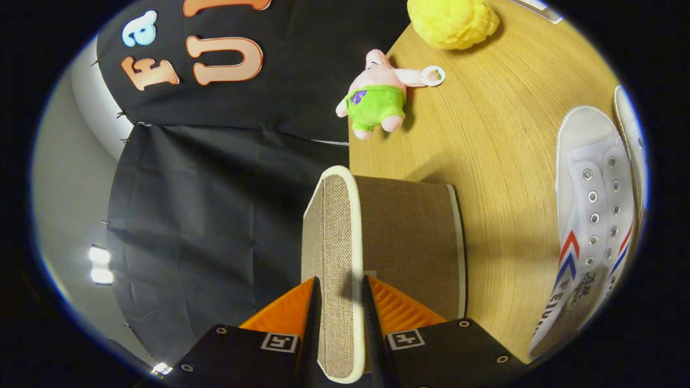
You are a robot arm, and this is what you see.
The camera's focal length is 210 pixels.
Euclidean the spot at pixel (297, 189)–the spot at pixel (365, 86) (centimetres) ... 70.9
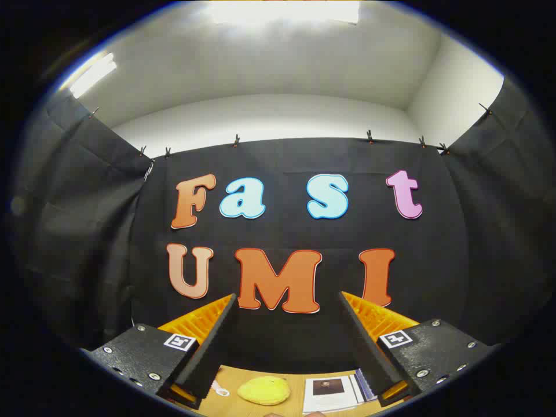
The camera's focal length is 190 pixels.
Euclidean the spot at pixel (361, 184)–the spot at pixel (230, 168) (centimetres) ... 74.9
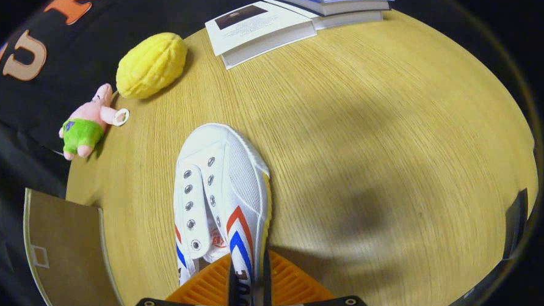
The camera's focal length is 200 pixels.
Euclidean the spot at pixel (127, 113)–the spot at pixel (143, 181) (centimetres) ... 20.0
